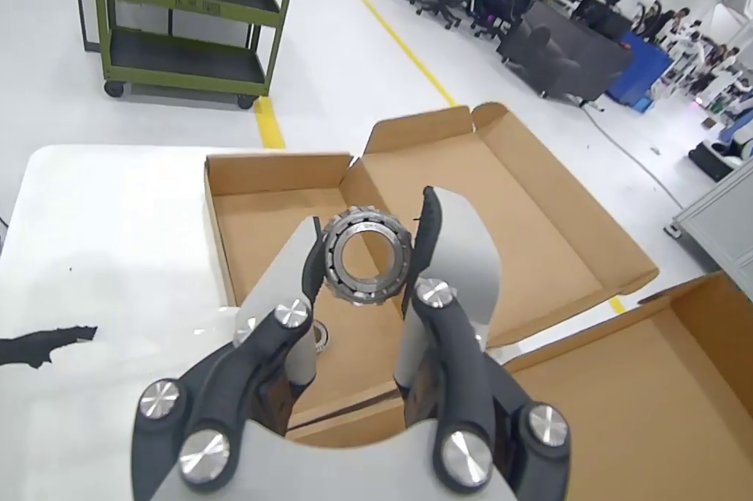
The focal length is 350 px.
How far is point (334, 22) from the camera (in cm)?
246.7
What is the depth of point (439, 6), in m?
3.304
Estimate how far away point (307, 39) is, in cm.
215.1
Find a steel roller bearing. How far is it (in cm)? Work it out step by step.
Location: (358, 220)
Edge pixels: (365, 207), (370, 304)
Span in pixels = sqrt((370 - 365)**2 + (304 - 207)**2) = 97 px
Actual span ~ 3.4 cm
Depth = focal length * actual span / span in pixels = 350 * 3.4 / 97 = 12.3 cm
